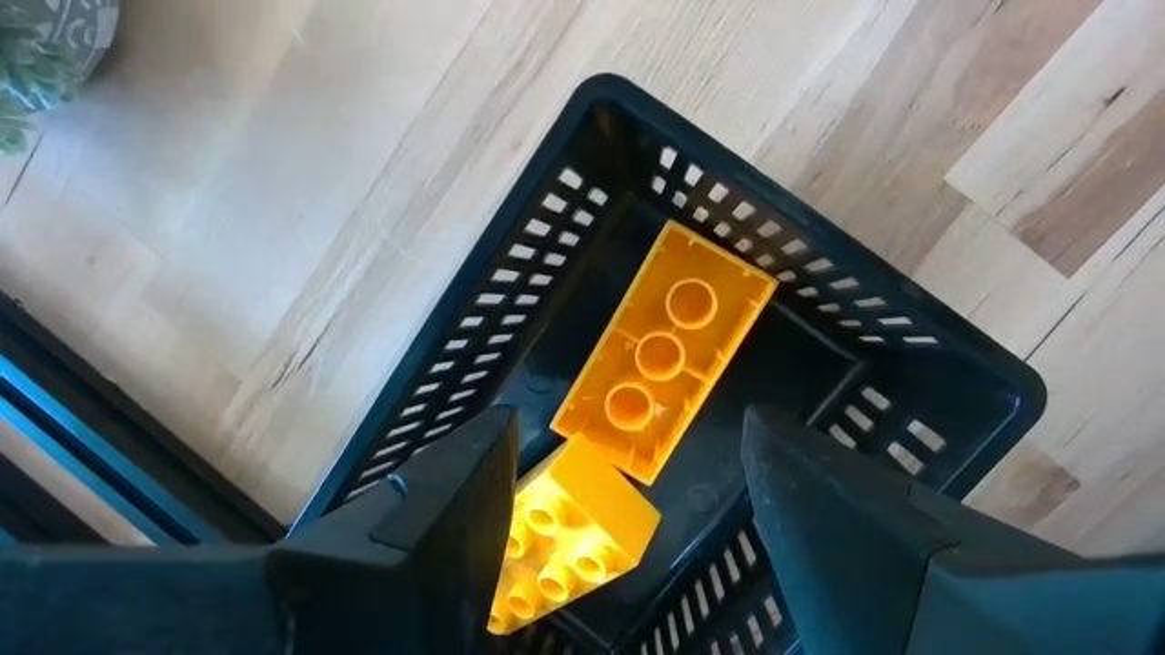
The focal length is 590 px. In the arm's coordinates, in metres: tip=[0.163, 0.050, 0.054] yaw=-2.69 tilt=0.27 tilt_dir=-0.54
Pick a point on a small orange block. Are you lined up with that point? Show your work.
Small orange block: pixel (698, 297)
Where the gripper would land: (652, 384)
Gap right in the picture: about 0.011 m
Gap up in the picture: about 0.022 m
Picture right, in the arm's axes = (cos(yaw), sin(yaw)) = (cos(-2.69), sin(-2.69)) = (-0.900, -0.436)
Picture up, in the arm's axes = (-sin(yaw), cos(yaw)) = (0.436, -0.900)
Move = gap right * picture right + gap up * picture up = 0.011 * (-0.900, -0.436) + 0.022 * (0.436, -0.900) = (0.000, -0.025) m
Goal = tip + move = (0.163, 0.050) + (0.000, -0.025) = (0.163, 0.025) m
Distance to move = sqrt(0.000^2 + (-0.025)^2) = 0.025 m
Lined up (within 0.02 m)? 0.025 >= 0.02, so no
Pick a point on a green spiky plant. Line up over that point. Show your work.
Green spiky plant: pixel (39, 71)
Where the gripper would land: (652, 384)
Gap right in the picture: about -0.153 m
Gap up in the picture: about 0.080 m
Picture right, in the arm's axes = (cos(yaw), sin(yaw)) = (cos(-2.69), sin(-2.69)) = (-0.900, -0.436)
Picture up, in the arm's axes = (-sin(yaw), cos(yaw)) = (0.436, -0.900)
Move = gap right * picture right + gap up * picture up = -0.153 * (-0.900, -0.436) + 0.080 * (0.436, -0.900) = (0.173, -0.005) m
Goal = tip + move = (0.163, 0.050) + (0.173, -0.005) = (0.336, 0.045) m
Distance to move = sqrt(0.173^2 + (-0.005)^2) = 0.173 m
Lined up already (within 0.02 m)? 0.173 >= 0.02, so no
